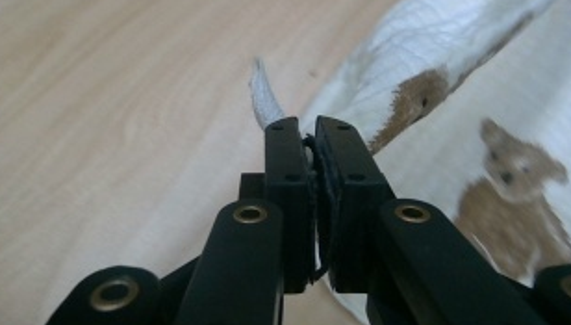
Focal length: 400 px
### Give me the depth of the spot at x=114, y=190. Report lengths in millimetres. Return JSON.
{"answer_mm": 175}

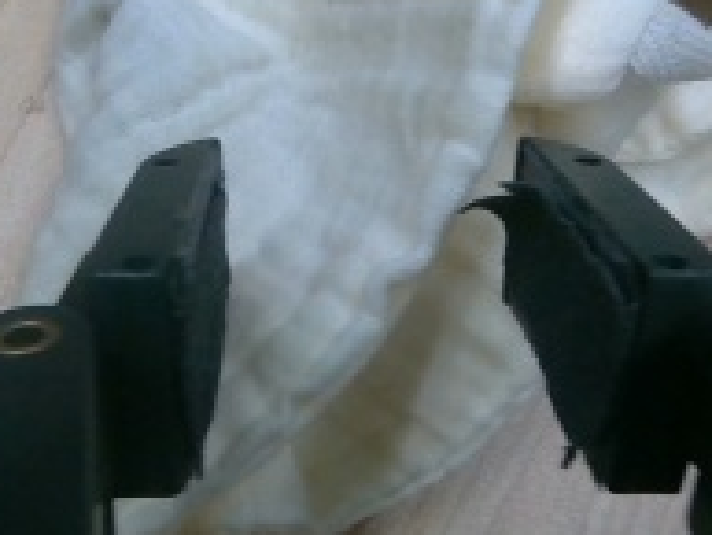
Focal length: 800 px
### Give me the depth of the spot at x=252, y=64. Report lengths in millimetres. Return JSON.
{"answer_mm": 132}

